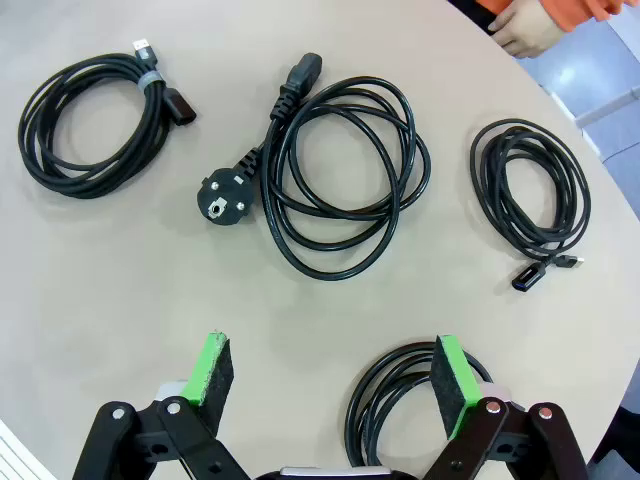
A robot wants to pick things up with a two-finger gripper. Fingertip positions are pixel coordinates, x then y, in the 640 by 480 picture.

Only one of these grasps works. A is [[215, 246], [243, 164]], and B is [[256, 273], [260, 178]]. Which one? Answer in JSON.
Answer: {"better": "A", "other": "slips"}

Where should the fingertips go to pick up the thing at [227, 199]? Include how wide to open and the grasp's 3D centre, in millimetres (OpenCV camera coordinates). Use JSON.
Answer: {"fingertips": [[188, 217], [267, 191]], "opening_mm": 58, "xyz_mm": [-64, -30, 244]}

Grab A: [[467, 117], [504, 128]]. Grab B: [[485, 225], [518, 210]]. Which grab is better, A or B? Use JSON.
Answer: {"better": "B", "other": "finger_hits_object"}

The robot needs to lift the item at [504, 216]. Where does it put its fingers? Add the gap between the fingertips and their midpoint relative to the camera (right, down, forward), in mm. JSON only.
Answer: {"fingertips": [[471, 203], [515, 193]], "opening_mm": 52, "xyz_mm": [147, -42, 284]}

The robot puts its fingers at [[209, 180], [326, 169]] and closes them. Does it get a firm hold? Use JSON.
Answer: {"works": false, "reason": "blocked"}

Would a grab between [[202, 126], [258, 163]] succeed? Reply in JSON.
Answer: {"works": false, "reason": "finger_hits_object"}

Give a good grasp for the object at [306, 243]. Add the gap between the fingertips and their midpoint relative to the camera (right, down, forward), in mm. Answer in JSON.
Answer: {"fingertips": [[255, 112], [312, 149]], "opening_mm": 52, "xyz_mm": [-28, -86, 259]}

